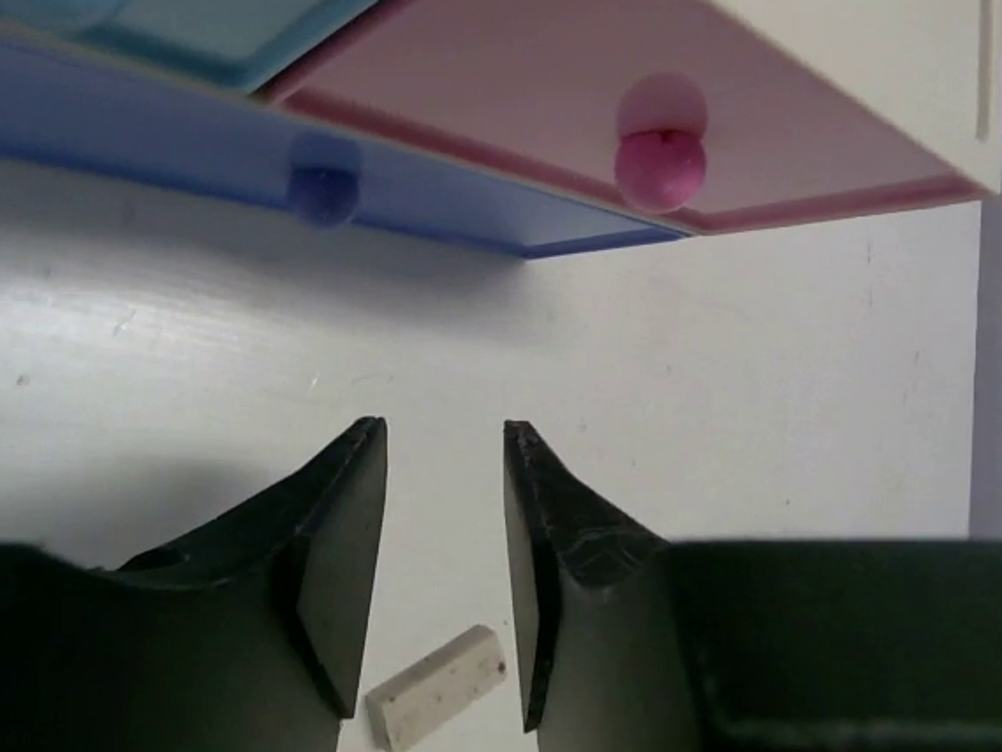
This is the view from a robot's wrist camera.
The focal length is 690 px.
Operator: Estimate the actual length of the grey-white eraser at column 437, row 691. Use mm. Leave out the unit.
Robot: 56
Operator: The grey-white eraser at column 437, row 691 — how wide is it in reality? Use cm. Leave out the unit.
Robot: 2.5
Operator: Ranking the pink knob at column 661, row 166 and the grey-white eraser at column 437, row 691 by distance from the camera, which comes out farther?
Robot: grey-white eraser
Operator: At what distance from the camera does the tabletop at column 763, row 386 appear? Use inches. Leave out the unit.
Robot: 16.3
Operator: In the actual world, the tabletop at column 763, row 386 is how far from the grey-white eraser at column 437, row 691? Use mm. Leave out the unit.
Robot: 271
